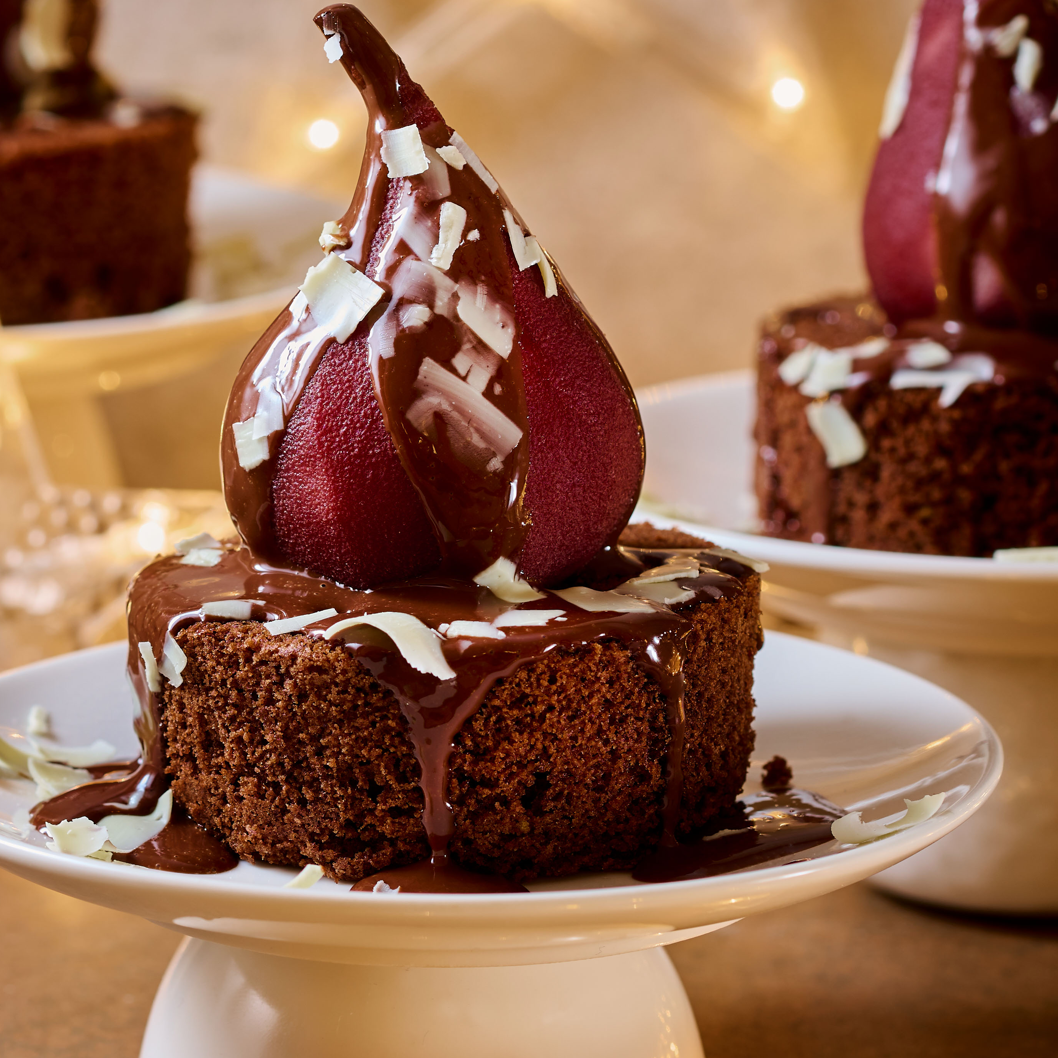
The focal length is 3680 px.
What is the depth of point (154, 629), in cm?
53.1
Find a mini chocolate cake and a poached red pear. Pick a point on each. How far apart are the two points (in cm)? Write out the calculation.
Mini chocolate cake: pixel (434, 576), depth: about 52.6 cm
Poached red pear: pixel (428, 375), depth: about 51.7 cm
Offset in the image plane: about 2.9 cm
Depth offset = 52.6 - 51.7 = 0.9 cm
Straight-line distance = sqrt(offset in the image plane^2 + depth offset^2) = sqrt(2.9^2 + 0.9^2) = 3.0 cm
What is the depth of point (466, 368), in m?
0.518
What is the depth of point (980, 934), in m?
0.651
